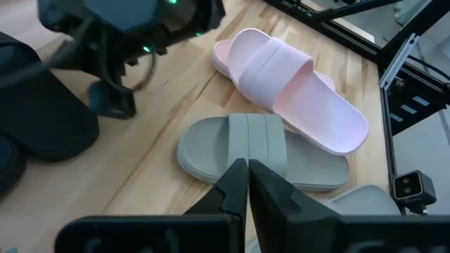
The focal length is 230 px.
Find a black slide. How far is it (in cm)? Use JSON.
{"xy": [49, 123], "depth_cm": 25.2}
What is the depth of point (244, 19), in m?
0.572
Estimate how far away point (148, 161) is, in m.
0.293
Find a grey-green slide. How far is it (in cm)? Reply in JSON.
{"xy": [242, 135], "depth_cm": 29.2}
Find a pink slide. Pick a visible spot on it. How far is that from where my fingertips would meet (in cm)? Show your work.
Where the fingertips would meet: pixel (248, 168), depth ≈ 11.0 cm
Pink slide: pixel (268, 69), depth ≈ 33.0 cm
Forward = object depth - fingertip depth = 33.0 - 11.0 = 22.0 cm
Right of the fingertips ≈ 5.0 cm
Down from the fingertips ≈ -10.6 cm
Straight-line distance = sqrt(forward^2 + right^2 + down^2) = sqrt(22.0^2 + 5.0^2 + (-10.6)^2) = 24.9 cm
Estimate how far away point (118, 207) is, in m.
0.253
